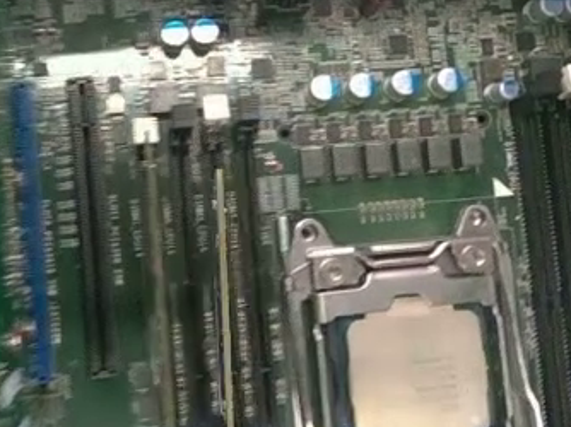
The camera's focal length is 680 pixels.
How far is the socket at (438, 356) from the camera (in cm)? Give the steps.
True size ≈ 7.5 cm
Endpoints: (292, 369), (523, 350)
Size in the image = √((523 - 292)² + (369 - 350)²) = 232 px
Depth = focal length · true size / size in the image = 680 · 7.5 / 232 = 22.0 cm
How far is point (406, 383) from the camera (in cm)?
20.8
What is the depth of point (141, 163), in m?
0.212
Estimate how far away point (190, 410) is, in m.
0.207
